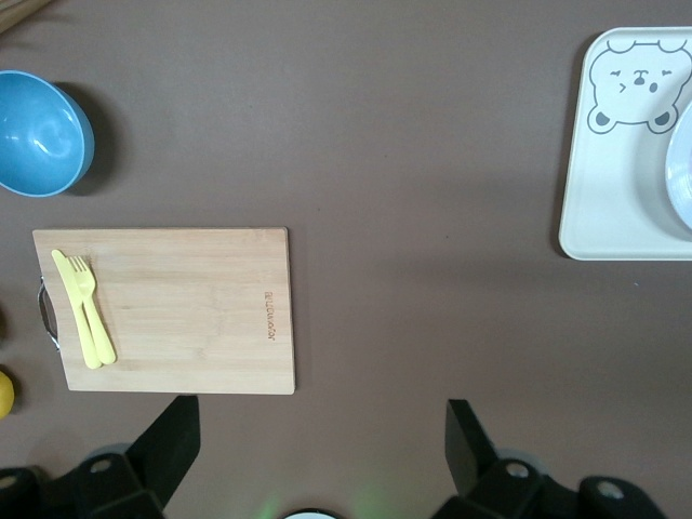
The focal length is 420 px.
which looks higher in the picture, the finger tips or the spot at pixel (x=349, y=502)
The finger tips.

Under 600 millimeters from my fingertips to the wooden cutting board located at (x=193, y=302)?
Yes.

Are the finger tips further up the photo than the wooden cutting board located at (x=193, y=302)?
No.

